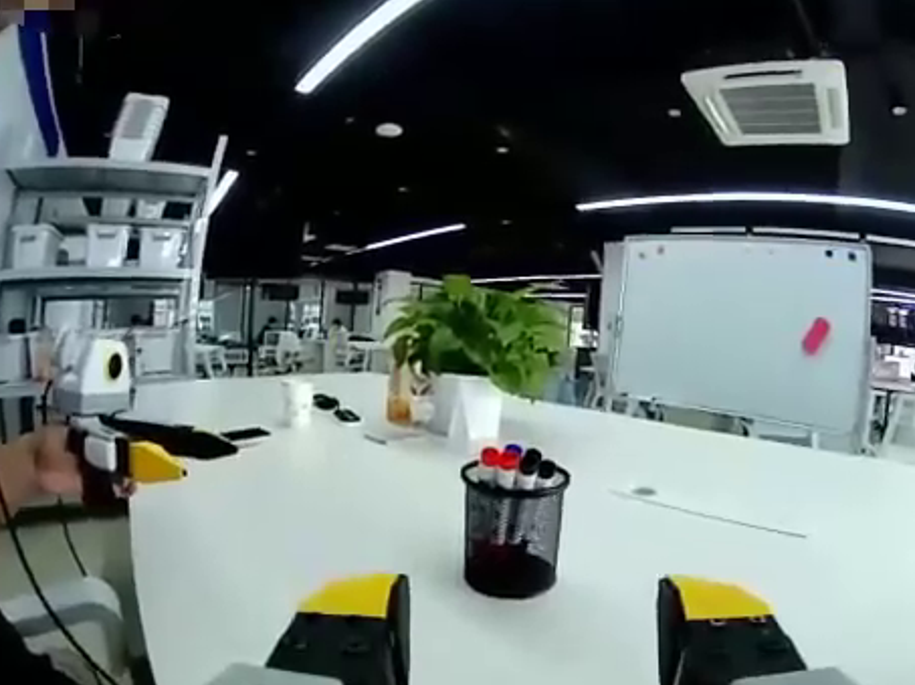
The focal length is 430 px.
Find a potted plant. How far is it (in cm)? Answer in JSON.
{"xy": [461, 334], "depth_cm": 77.7}
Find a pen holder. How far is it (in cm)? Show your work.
Pixel: (512, 526)
Edge pixels: (465, 528), (558, 535)
Size in pixels = sqrt((558 - 465)^2 + (535 - 528)^2) = 93 px
Physical size: about 7.4 cm
Distance = focal length * physical size / size in pixels = 430 * 7.4 / 93 = 34.2 cm
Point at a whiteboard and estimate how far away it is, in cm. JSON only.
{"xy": [718, 314], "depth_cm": 128.0}
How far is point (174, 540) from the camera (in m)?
0.31
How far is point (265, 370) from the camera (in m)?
5.34
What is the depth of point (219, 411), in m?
0.91
